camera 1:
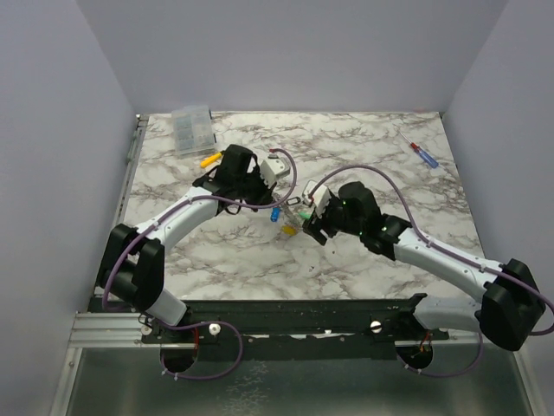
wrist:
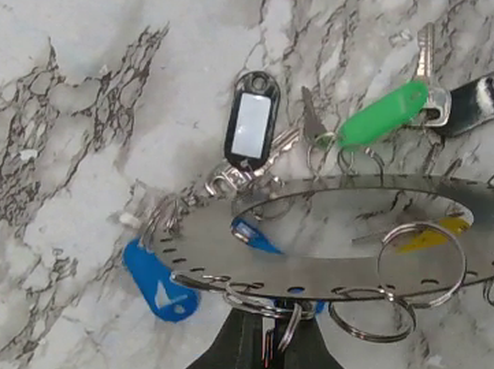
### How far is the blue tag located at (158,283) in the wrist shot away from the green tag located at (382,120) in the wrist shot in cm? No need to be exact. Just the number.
13

